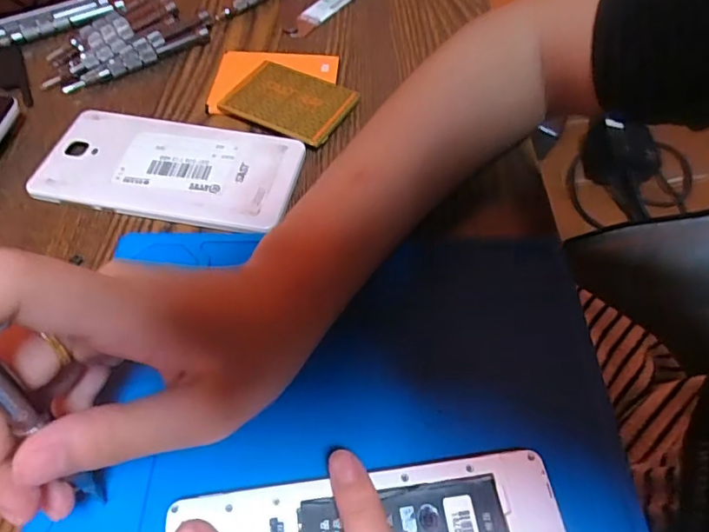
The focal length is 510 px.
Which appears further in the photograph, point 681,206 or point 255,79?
point 681,206

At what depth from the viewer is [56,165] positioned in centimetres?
28.9

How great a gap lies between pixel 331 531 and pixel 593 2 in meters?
0.275

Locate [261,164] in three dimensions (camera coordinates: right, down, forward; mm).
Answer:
(-53, -58, 291)

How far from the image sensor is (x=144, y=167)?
0.289 metres

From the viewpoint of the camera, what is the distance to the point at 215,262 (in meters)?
0.258

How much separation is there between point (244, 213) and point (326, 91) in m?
0.109

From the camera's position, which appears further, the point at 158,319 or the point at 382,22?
the point at 382,22

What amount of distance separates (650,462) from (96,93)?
1.649 feet

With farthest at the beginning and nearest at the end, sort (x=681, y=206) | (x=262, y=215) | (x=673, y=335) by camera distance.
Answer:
(x=681, y=206) > (x=673, y=335) > (x=262, y=215)

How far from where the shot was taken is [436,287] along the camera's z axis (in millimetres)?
255

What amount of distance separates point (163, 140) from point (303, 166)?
0.276 feet

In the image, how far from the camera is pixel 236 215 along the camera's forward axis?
0.269m

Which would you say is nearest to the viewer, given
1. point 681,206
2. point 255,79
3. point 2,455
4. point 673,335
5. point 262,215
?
point 2,455

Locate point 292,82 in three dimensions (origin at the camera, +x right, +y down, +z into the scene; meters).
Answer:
(-0.041, -0.120, 0.333)

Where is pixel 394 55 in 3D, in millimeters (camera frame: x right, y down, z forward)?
(30, -154, 372)

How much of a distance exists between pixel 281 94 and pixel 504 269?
0.177 metres

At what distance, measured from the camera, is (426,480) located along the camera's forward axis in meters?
0.191

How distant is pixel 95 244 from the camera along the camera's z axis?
0.265 metres

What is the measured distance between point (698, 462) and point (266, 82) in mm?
379

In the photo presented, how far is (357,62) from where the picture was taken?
36.1 centimetres

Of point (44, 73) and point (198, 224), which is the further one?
point (44, 73)

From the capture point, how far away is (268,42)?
374 mm
